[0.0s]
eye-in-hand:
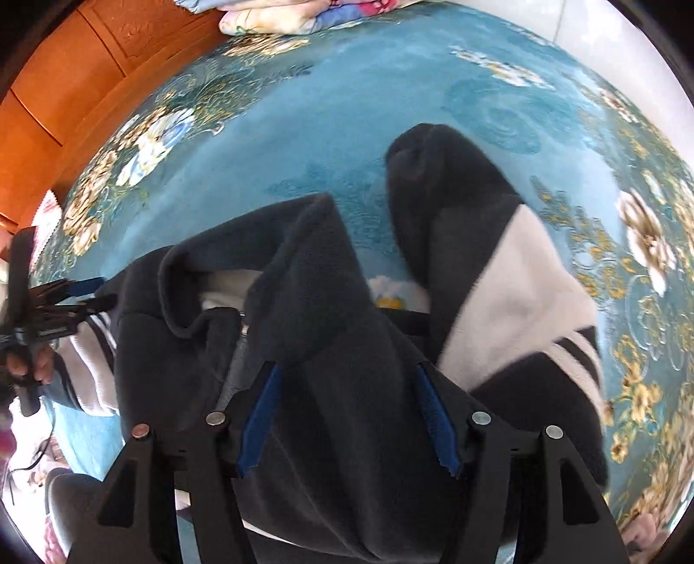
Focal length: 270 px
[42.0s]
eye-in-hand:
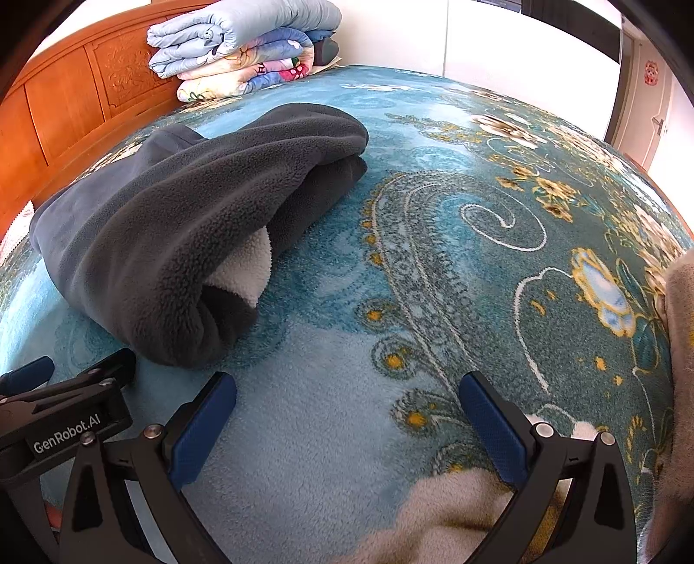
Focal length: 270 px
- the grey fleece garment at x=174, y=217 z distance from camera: 3.1 inches
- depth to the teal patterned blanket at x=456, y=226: 6.6 inches
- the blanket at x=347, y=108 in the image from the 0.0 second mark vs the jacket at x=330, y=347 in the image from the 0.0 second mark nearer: The jacket
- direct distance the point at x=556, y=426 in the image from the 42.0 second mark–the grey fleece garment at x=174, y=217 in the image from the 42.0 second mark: 7.1 inches
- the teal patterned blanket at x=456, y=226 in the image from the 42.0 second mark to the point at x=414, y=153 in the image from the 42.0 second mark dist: 5.1 inches
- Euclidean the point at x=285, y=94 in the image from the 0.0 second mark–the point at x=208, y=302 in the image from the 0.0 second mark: 13.0 inches
